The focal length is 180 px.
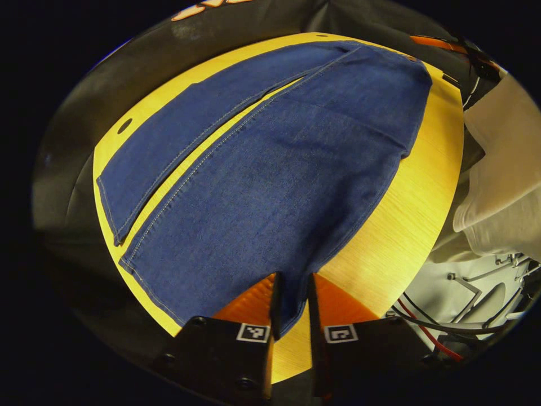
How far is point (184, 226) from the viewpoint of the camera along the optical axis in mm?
168

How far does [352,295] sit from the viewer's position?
0.120 meters

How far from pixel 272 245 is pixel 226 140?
0.141 m

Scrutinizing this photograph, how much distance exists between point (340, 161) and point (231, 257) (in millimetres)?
140

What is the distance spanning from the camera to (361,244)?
0.432 feet

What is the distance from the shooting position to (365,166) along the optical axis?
0.147 meters

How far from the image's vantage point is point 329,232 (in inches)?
5.37

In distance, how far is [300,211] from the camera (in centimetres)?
14.9

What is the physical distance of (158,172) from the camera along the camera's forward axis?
0.205 metres

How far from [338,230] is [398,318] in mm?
91

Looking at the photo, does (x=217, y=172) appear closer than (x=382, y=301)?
No

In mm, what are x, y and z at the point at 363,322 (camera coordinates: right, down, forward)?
(40, 64, 58)

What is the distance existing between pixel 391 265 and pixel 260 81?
0.333 m

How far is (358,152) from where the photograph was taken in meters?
0.154

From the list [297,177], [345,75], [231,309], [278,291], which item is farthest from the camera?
[345,75]

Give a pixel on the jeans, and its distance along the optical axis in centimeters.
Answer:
(275, 169), 16.6 centimeters

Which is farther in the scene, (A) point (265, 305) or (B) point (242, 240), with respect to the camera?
(B) point (242, 240)

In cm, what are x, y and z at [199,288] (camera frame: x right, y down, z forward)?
(-7.1, 9.0, 14.3)
